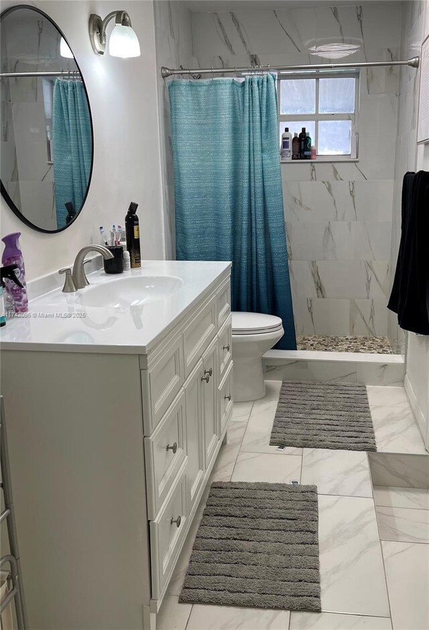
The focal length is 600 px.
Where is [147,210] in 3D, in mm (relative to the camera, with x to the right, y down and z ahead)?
(-363, -566, 3258)

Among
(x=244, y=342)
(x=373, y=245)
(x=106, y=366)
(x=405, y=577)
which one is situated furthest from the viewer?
(x=373, y=245)

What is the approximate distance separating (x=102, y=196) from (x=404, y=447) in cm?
174

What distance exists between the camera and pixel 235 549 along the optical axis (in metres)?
2.07

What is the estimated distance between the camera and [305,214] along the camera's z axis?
13.9 feet

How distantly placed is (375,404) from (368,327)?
3.96 ft

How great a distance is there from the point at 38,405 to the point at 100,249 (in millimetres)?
739

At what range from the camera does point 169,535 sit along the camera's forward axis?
5.67ft

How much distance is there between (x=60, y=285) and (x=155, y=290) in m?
0.35

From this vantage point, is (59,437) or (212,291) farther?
(212,291)

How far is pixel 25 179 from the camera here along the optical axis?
1.89m

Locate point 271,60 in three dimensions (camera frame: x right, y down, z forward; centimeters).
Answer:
(39, -171, 407)

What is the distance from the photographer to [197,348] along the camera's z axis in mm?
2037

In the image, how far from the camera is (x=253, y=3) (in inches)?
152

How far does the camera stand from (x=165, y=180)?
358 cm

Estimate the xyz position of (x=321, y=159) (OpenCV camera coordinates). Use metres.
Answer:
(0.74, -1.07, 4.16)

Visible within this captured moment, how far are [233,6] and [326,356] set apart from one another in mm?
2334

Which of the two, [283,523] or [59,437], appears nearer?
[59,437]

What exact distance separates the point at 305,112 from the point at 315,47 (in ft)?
1.37

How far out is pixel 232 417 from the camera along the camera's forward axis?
10.4 ft

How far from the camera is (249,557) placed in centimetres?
203

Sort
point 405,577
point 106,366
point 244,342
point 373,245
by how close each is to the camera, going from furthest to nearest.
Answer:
point 373,245, point 244,342, point 405,577, point 106,366

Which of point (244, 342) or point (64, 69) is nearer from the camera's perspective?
point (64, 69)
